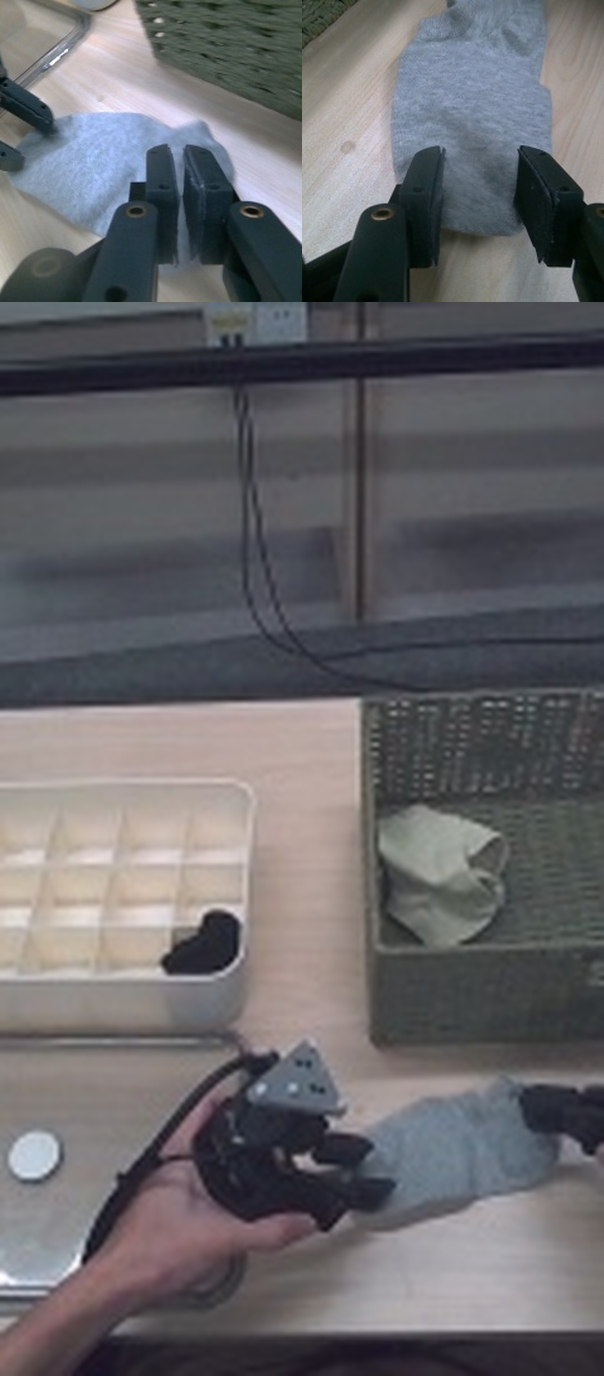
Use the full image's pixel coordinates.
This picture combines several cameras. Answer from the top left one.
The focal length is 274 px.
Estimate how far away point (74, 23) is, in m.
0.276
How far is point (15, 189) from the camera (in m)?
0.189
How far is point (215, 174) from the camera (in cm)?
8.3
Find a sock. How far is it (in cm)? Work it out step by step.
Location: (94, 156)
Endpoints: (34, 196), (205, 124)
Span in pixels = √((205 - 34)² + (196 - 124)²) = 186 px
Physical span ≈ 11.6 cm
Depth = focal length · physical span / span in pixels = 274 · 11.6 / 186 = 17.1 cm
